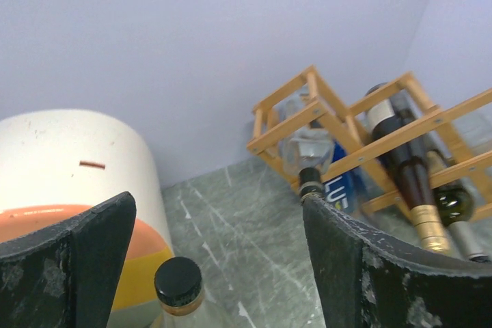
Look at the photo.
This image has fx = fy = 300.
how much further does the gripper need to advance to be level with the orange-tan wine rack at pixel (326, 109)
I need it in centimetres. Approximately 22.5 cm.
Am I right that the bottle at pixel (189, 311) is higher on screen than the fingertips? No.
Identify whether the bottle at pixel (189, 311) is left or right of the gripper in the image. The bottle at pixel (189, 311)? left.
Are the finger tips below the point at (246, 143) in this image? Yes.
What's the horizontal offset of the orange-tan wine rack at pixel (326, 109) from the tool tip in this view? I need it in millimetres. 131 mm to the right to line up with the orange-tan wine rack at pixel (326, 109).
